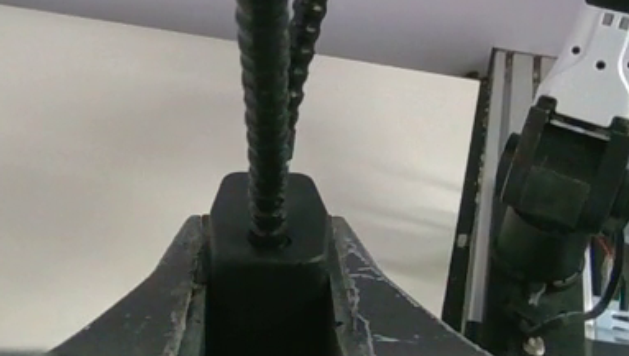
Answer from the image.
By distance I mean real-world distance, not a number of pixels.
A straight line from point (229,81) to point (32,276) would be 303 mm long.
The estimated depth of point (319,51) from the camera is 858 mm.
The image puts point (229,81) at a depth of 754 mm.
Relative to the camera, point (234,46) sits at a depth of 808 mm.
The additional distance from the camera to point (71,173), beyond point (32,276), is 90 mm.
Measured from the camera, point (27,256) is 565 mm away.
